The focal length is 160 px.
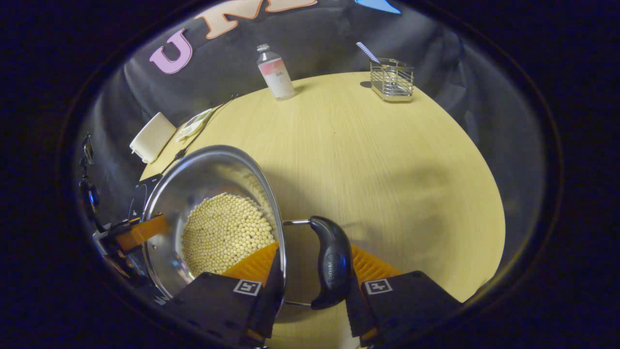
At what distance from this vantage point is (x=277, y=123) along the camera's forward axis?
29.7cm

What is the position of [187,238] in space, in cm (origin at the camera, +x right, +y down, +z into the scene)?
(-19.9, 10.8, 17.2)

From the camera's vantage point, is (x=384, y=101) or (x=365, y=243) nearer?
(x=365, y=243)

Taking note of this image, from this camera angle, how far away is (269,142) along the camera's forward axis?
0.268 m

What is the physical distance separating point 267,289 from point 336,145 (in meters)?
0.221

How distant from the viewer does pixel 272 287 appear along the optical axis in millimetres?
68

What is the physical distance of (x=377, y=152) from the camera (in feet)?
0.683

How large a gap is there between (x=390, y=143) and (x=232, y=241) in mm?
274

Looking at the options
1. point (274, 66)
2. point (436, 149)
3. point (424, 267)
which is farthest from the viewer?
point (274, 66)

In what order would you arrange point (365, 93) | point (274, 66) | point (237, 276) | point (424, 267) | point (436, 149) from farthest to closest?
point (365, 93) > point (274, 66) > point (436, 149) > point (424, 267) > point (237, 276)

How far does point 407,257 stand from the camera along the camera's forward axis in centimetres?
12.5

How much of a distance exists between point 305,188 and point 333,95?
0.276 meters

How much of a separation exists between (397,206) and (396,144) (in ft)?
0.368

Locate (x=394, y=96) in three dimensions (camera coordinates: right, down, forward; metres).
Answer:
(0.178, -0.198, 0.250)

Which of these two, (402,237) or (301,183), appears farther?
(301,183)

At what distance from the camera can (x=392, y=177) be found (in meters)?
0.182

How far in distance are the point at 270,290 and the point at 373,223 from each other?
133 millimetres

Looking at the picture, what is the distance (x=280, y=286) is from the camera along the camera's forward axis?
75 mm

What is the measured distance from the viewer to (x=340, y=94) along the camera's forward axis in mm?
319

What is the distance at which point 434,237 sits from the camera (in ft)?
0.413

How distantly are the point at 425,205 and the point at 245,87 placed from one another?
652mm

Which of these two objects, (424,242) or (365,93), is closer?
(424,242)

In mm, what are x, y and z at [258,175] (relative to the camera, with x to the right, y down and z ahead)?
(-45, -3, 127)
